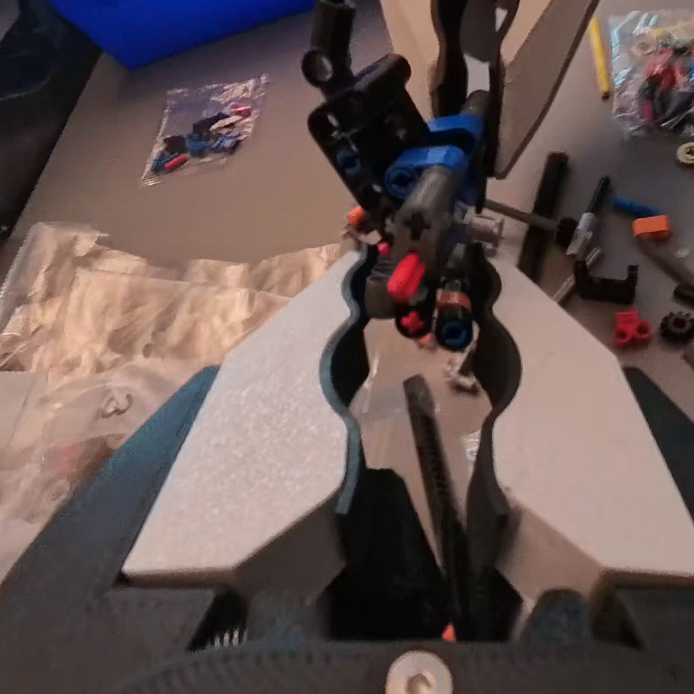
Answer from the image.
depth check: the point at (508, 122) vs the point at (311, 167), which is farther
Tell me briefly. the point at (311, 167)
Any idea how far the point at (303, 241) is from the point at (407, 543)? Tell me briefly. 17.6 centimetres or so.
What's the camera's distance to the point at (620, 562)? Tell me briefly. It's 6.1 centimetres away.
